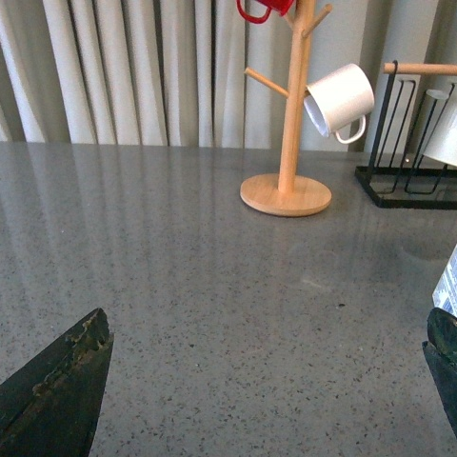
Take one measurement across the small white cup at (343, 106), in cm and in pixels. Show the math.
Real size ≈ 8.5 cm
Endpoints: (312, 122), (373, 91)
Size in the image = sqrt((373 - 312)^2 + (122 - 91)^2) = 68 px
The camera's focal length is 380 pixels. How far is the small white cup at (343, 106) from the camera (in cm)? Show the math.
Distance from the camera = focal length * real size / size in the image = 380 * 8.5 / 68 = 47.5 cm
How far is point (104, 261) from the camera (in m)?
0.389
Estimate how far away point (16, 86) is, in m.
0.691
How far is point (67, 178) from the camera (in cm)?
58.7
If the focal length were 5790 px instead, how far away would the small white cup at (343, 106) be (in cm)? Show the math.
Distance from the camera = focal length * real size / size in the image = 5790 * 8.5 / 68 = 723.8 cm
